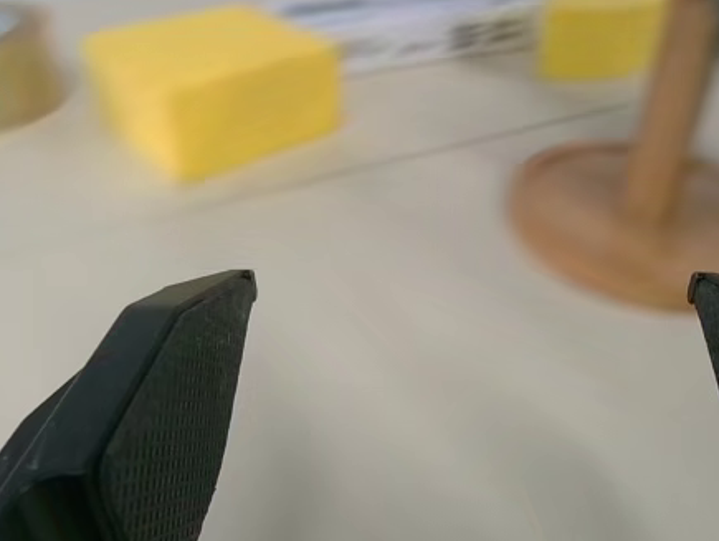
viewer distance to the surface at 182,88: 29 centimetres
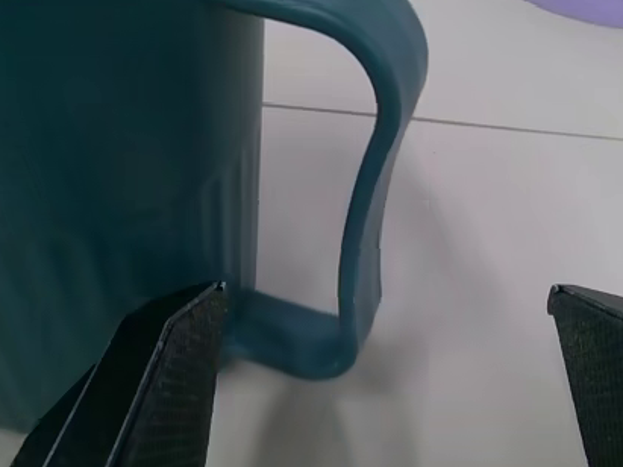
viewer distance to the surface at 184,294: 9 centimetres
